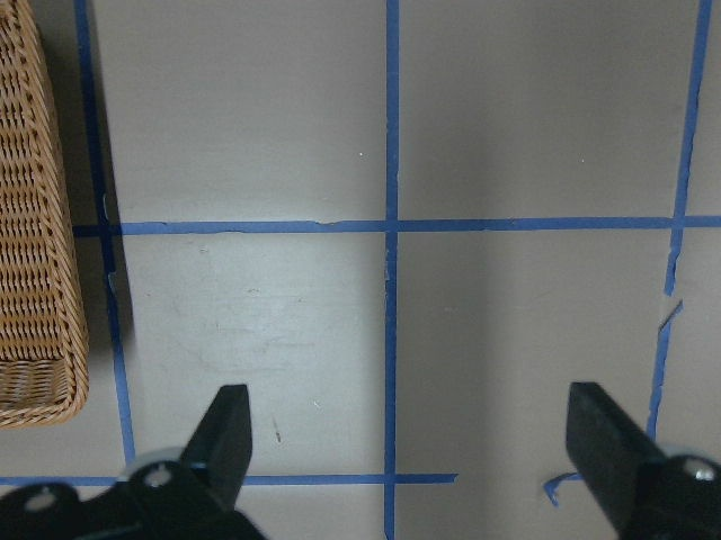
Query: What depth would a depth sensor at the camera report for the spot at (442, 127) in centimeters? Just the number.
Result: 41.8
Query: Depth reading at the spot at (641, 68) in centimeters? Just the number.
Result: 41.0
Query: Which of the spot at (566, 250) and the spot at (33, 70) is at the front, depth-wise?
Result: spot at (33, 70)
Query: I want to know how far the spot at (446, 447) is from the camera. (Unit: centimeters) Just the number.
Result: 47.9
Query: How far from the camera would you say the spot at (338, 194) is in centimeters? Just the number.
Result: 42.8
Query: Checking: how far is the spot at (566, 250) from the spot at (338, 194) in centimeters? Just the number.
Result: 19.5
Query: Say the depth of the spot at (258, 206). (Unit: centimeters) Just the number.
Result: 43.0
